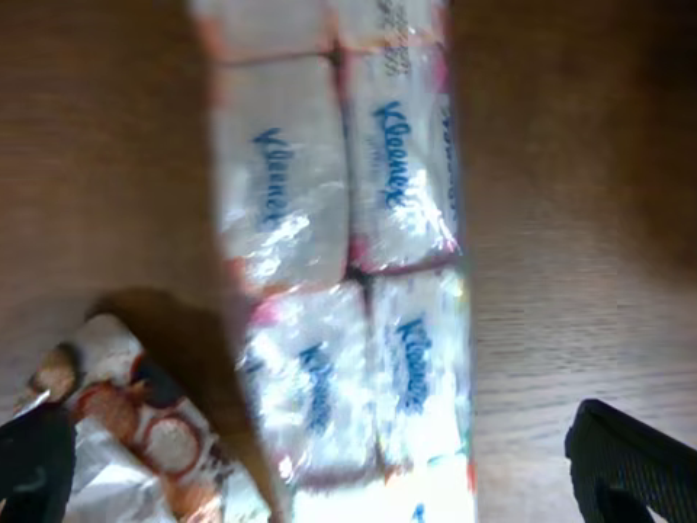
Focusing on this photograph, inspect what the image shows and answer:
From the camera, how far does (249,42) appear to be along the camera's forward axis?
10.5 cm

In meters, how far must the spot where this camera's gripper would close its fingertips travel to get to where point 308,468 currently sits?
0.04

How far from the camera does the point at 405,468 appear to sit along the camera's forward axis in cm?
12.9

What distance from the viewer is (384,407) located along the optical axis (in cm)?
12.6

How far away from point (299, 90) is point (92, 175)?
105 mm

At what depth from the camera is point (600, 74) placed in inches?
7.33

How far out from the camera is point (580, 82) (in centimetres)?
18.6

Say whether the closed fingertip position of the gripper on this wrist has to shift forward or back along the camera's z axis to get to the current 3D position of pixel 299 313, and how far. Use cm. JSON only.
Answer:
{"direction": "forward", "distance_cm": 2.6}

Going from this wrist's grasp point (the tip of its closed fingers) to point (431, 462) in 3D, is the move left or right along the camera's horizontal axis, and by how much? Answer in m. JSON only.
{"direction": "right", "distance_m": 0.026}

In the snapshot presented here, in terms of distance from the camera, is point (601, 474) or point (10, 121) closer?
point (601, 474)

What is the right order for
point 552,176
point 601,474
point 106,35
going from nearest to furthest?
1. point 601,474
2. point 106,35
3. point 552,176

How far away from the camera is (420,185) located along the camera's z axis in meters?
0.12

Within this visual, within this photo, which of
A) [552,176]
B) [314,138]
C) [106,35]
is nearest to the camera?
[314,138]

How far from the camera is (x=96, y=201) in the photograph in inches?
6.81

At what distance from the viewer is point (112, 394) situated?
0.16 metres

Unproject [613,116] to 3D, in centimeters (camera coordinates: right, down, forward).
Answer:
(10.7, -5.8, 19.0)

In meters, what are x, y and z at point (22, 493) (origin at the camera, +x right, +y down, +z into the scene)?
(-0.055, 0.039, 0.078)

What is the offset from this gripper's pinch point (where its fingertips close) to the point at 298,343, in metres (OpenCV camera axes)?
(-0.010, -0.013, 0.028)

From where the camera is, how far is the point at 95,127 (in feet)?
0.55

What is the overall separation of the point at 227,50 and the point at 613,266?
0.592ft

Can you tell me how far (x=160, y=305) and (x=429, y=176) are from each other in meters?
0.12

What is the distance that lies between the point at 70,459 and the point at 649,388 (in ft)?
0.77

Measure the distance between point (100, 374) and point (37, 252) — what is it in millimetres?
54

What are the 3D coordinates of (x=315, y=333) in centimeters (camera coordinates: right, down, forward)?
(-0.9, 1.9, 12.2)

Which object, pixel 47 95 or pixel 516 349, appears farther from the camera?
pixel 516 349

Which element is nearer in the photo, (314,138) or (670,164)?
(314,138)

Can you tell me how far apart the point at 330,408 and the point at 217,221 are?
0.09m
